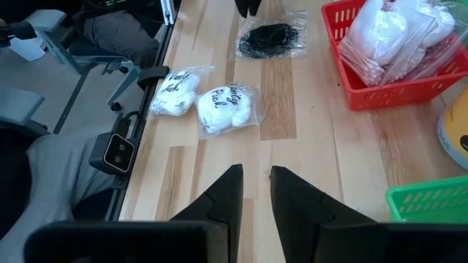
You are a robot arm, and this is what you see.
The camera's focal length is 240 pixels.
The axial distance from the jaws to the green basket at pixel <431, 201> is 7.1 centimeters.
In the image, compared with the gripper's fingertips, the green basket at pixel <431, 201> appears lower.
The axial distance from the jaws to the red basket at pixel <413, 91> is 15.0 centimeters.
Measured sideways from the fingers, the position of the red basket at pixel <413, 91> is 17.7 centimeters to the right.
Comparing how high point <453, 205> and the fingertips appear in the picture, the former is lower.
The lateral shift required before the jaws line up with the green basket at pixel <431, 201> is 15.7 centimeters to the right.
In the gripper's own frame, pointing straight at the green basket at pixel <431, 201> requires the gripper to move down.
